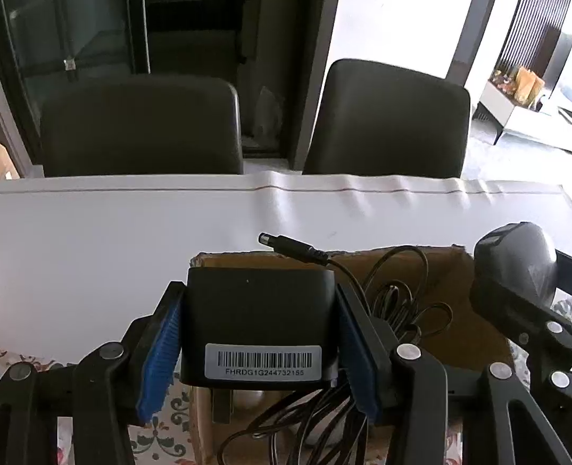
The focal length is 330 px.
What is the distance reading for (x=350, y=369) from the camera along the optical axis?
92mm

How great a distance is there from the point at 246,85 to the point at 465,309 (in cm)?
148.2

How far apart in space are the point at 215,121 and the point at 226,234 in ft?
0.615

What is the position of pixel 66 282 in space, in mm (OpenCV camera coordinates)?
(-274, 69, 343)

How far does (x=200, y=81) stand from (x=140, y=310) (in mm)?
352

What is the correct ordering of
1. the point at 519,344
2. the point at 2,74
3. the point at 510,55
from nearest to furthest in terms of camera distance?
the point at 519,344, the point at 2,74, the point at 510,55

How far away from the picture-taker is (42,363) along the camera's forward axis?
27.5 cm

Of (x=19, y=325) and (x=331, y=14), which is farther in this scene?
(x=331, y=14)

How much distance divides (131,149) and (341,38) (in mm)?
997

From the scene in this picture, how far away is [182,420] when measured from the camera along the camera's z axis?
0.913 ft

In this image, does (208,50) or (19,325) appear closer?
(19,325)

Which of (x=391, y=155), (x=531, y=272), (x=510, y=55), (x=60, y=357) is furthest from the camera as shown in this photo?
(x=510, y=55)

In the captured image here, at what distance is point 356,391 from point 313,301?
34 mm

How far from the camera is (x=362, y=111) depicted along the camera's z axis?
650mm

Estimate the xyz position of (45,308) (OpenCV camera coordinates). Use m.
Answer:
(-0.291, 0.100, 0.315)

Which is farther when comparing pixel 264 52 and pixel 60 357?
pixel 264 52

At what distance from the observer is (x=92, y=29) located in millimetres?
970

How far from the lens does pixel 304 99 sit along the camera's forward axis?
1317 millimetres

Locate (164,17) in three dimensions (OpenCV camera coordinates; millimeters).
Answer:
(-1063, -1924, 2324)

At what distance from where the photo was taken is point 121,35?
1027mm

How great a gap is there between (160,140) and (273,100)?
117.1 cm

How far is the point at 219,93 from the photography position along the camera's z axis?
46.6 cm

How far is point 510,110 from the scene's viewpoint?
1.930 meters
